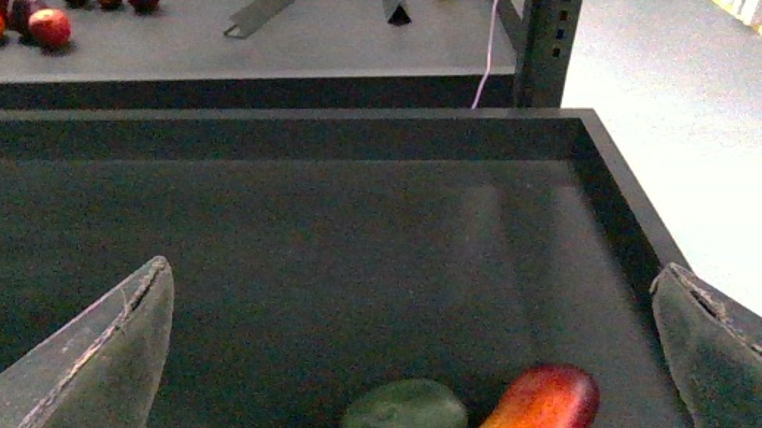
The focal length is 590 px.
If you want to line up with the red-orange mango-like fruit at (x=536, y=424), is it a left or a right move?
right
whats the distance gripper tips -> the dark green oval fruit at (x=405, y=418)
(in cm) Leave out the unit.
39.9
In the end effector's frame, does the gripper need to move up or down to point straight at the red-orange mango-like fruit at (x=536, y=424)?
down
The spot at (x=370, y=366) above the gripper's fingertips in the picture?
no
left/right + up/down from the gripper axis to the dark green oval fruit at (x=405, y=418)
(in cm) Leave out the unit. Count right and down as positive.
(2.2, 33.7)
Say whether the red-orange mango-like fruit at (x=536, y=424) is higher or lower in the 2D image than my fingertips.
lower
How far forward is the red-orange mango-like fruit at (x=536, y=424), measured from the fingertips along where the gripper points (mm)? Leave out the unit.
203
